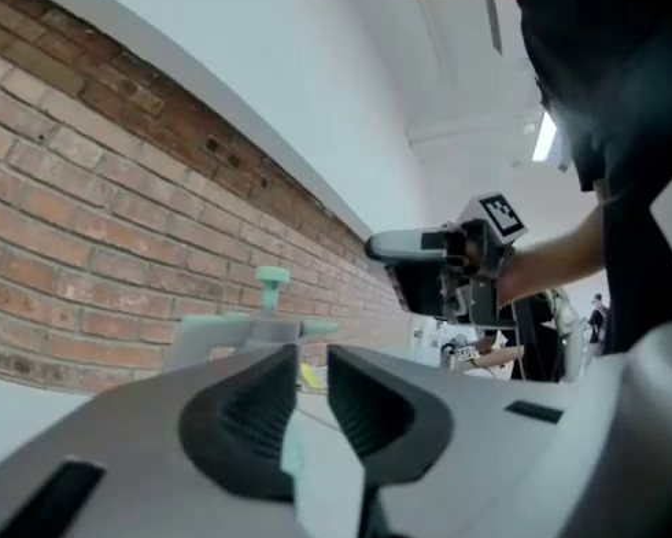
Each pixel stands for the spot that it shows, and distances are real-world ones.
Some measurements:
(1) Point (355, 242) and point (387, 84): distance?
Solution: 1.414 metres
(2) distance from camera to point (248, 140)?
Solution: 0.511 metres
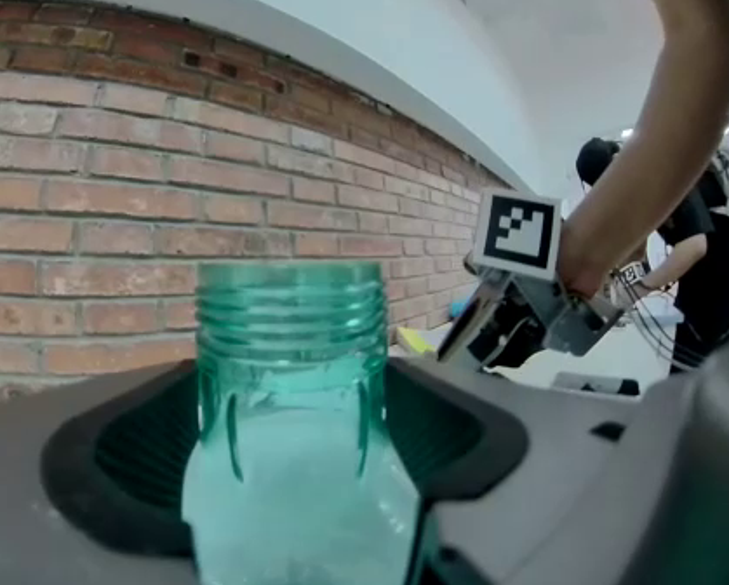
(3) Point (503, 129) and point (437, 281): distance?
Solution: 0.975 metres
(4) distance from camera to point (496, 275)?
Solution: 0.221 metres
